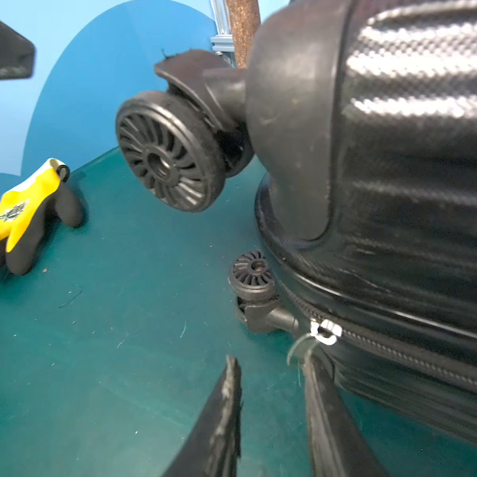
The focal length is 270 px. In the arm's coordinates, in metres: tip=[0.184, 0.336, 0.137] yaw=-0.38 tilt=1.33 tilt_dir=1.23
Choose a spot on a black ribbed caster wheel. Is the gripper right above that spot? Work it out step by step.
Black ribbed caster wheel: at (167, 143)
Where the gripper would land: (293, 468)
Offset right in the image ≈ -0.040 m
Offset up in the image ≈ 0.080 m
Image right, in the arm's axes = (cos(yaw), sin(yaw)) = (cos(-0.38), sin(-0.38)) = (0.929, -0.371)
Image up, in the arm's axes = (-sin(yaw), cos(yaw)) = (0.371, 0.929)
Move = offset right × image right + offset up × image up = -0.040 × (0.929, -0.371) + 0.080 × (0.371, 0.929) = (-0.007, 0.089) m
Goal = tip + move = (0.184, 0.336) + (-0.007, 0.089) = (0.177, 0.425) m
Distance to move = √((-0.007)² + 0.089²) = 0.089 m
Lined up (within 0.02 m)? 0.089 ≥ 0.02, so no
